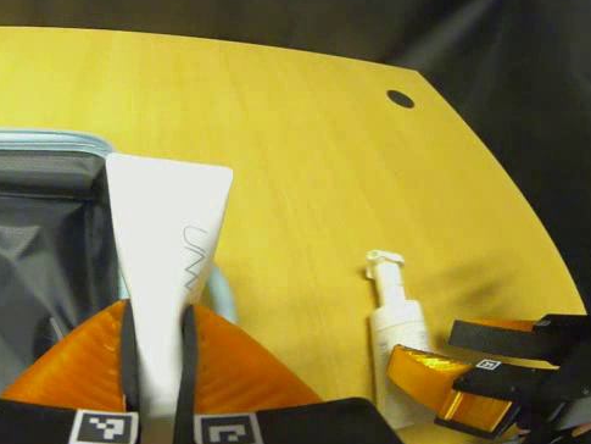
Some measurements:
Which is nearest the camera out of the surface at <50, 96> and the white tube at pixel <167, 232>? white tube at pixel <167, 232>
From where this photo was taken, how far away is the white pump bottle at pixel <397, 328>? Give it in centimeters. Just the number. 30.8
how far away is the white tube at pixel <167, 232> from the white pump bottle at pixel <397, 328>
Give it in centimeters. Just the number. 23.4
